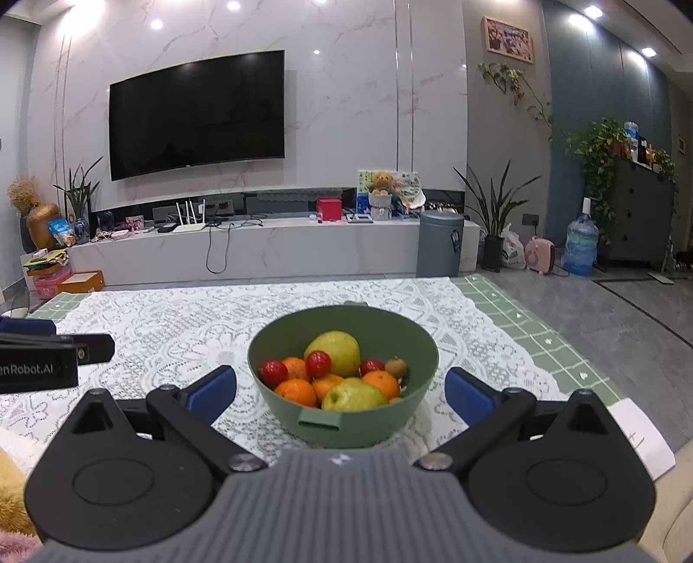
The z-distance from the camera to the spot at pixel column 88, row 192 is 1.723 metres.
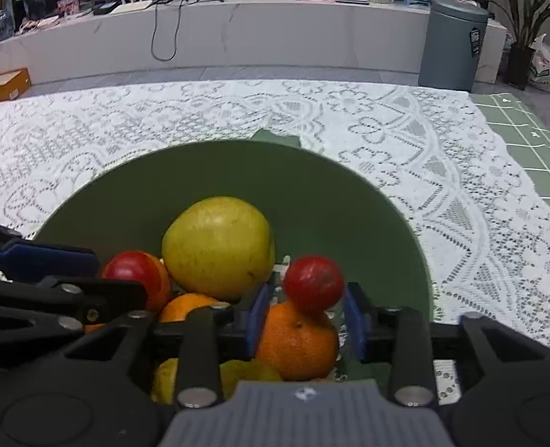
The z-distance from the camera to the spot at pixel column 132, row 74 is 1.602 metres.
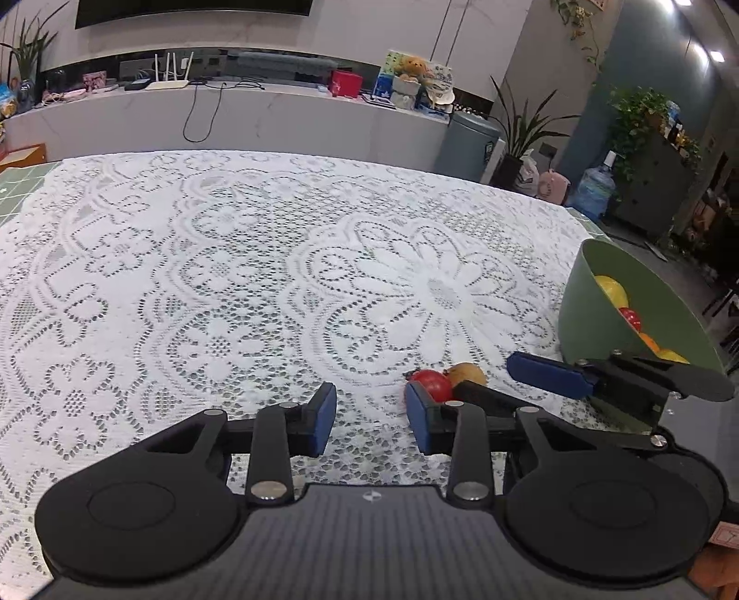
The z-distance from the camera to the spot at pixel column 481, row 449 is 0.076 metres.
